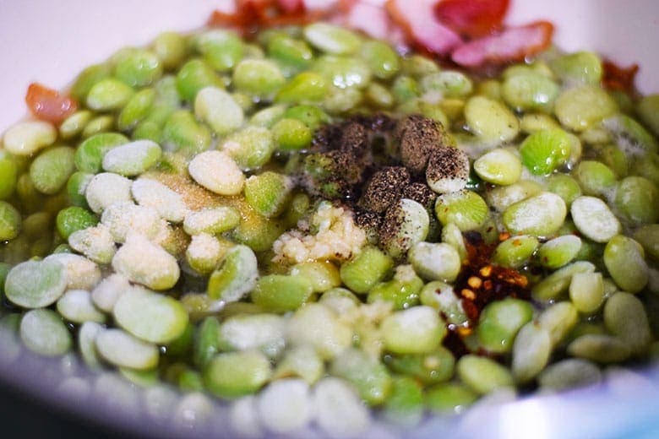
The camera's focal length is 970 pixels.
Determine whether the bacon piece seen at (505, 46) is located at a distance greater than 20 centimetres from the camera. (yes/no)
yes
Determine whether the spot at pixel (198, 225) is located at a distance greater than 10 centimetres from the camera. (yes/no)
yes
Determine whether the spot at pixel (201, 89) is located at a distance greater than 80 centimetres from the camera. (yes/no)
no
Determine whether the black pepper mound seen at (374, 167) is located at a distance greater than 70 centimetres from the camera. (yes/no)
no
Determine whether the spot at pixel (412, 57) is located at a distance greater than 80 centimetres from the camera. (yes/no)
no
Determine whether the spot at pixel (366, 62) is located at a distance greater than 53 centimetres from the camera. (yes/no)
no
